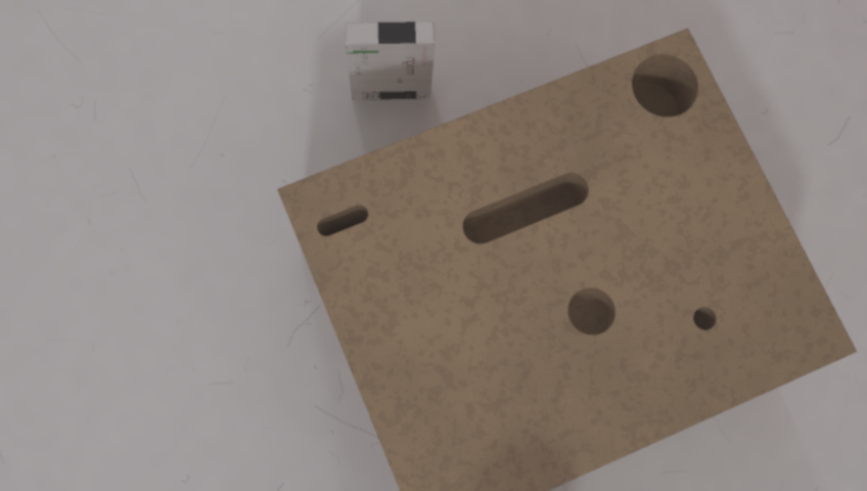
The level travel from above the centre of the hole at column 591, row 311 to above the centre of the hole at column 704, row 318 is 38 millimeters.
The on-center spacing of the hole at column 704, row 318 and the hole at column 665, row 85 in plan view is 84 millimeters.
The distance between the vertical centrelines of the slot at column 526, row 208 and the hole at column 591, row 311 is 41 millimeters.
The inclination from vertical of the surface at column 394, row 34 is 90°.
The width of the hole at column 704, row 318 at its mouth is 8 millimeters.
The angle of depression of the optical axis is 77°.
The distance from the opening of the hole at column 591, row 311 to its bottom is 12 millimeters.
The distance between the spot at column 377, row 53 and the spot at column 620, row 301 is 133 millimeters.
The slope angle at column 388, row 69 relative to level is 90°.
